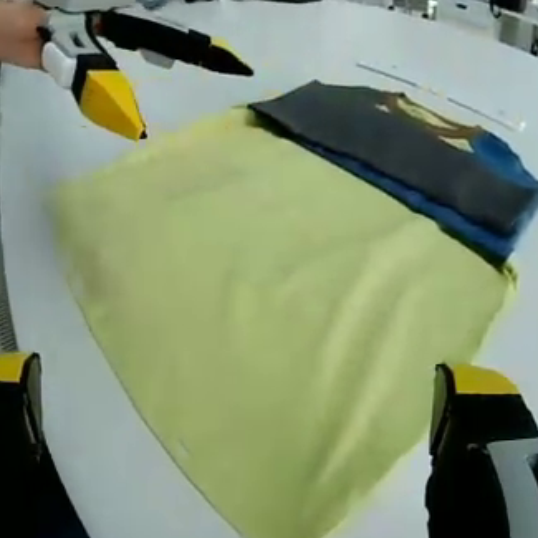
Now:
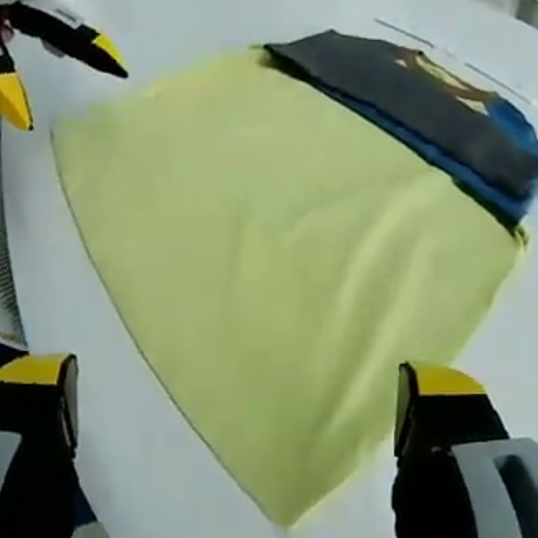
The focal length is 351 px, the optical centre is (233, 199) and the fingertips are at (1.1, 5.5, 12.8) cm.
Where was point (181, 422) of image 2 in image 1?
[178, 477]
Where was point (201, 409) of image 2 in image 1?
[197, 462]
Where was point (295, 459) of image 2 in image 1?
[290, 507]
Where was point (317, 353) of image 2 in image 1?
[307, 406]
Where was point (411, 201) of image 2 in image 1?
[397, 250]
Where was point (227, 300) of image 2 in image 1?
[220, 358]
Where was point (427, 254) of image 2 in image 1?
[414, 301]
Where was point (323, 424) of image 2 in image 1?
[316, 472]
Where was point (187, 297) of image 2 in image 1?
[181, 357]
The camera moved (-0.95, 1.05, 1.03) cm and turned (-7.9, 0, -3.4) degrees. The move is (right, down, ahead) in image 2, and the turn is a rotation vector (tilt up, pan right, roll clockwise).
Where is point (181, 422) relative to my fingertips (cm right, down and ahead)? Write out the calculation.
In image 1: (178, 477)
Lens distortion: too large to triangulate
Depth ≈ 14.3 cm
Right of the camera ≈ -2.5 cm
Down from the camera ≈ 10.8 cm
Offset = (right, down, depth) - fingertips = (-2.5, 10.8, 14.3) - (1.1, 5.5, 12.8) = (-3.6, 5.3, 1.5) cm
Would closing now pinch that exact spot? no
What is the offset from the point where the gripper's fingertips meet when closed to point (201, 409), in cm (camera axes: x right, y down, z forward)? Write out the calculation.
In image 1: (197, 462)
Lens distortion: too large to triangulate
Depth ≈ 14.7 cm
Right of the camera ≈ -1.6 cm
Down from the camera ≈ 10.1 cm
Offset = (right, down, depth) - fingertips = (-1.6, 10.1, 14.7) - (1.1, 5.5, 12.8) = (-2.7, 4.6, 1.9) cm
Would closing now pinch that exact spot? no
